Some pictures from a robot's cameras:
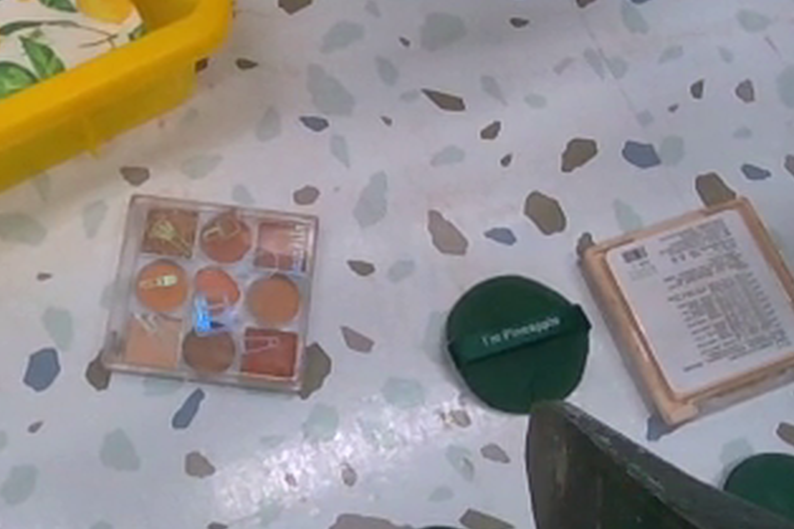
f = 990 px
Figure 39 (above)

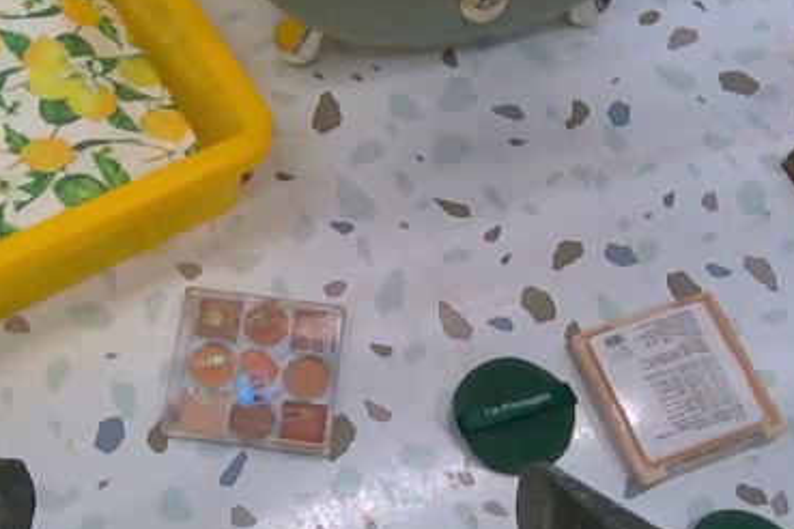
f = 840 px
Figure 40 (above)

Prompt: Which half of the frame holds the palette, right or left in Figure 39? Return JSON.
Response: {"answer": "left"}

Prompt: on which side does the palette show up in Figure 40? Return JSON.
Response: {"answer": "left"}

